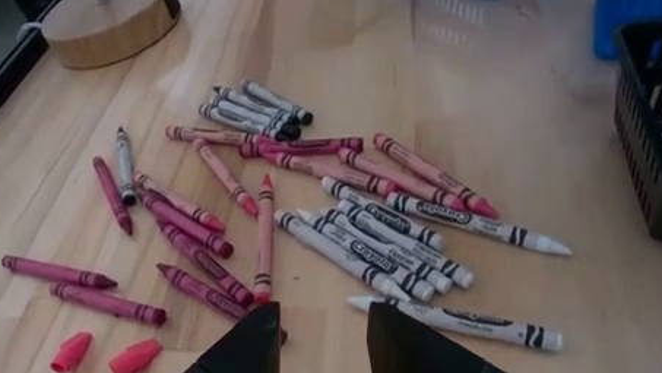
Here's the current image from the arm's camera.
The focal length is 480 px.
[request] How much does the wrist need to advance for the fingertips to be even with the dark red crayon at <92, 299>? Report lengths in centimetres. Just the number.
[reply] 14.1
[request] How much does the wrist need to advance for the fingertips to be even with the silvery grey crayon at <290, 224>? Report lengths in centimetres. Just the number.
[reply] 15.7
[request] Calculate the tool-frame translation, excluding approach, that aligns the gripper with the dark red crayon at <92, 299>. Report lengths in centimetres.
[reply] 11.8 left; 6.4 down
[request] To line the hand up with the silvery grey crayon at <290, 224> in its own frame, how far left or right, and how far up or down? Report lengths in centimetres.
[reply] 0.8 left; 2.5 down
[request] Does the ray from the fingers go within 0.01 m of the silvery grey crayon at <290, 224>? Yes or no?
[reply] No.
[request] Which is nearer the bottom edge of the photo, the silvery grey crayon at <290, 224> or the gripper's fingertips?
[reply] The gripper's fingertips.
